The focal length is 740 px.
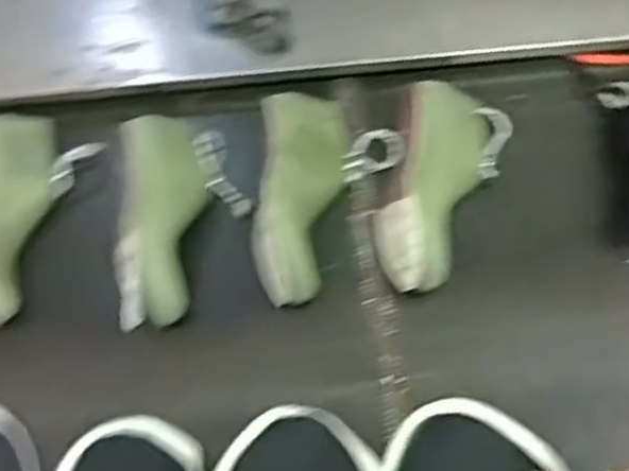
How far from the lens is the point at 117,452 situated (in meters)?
0.705

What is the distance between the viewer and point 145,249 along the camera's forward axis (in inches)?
29.13

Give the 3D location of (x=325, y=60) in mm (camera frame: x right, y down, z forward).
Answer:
(13, -205, 877)

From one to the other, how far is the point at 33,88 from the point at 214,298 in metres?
0.350

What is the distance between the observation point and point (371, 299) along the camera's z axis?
2.581 ft

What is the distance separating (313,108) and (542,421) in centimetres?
40.0

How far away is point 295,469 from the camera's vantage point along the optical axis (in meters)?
0.696

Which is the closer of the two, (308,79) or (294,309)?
(294,309)

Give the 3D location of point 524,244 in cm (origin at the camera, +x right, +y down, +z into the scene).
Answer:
(22.3, 1.0, 80.3)

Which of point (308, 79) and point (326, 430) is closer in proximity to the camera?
point (326, 430)

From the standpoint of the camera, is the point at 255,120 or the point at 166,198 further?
the point at 255,120

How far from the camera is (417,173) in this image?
0.757 metres

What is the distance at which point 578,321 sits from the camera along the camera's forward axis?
0.765 m

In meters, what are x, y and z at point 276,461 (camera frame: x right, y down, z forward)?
(-0.035, 0.213, 0.697)

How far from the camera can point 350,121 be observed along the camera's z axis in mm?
898

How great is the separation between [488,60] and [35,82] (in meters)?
0.545

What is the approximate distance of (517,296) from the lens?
770mm

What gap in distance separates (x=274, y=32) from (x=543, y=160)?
1.112ft

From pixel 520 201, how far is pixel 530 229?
0.035 meters

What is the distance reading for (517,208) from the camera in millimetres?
823

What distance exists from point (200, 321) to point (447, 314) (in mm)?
259
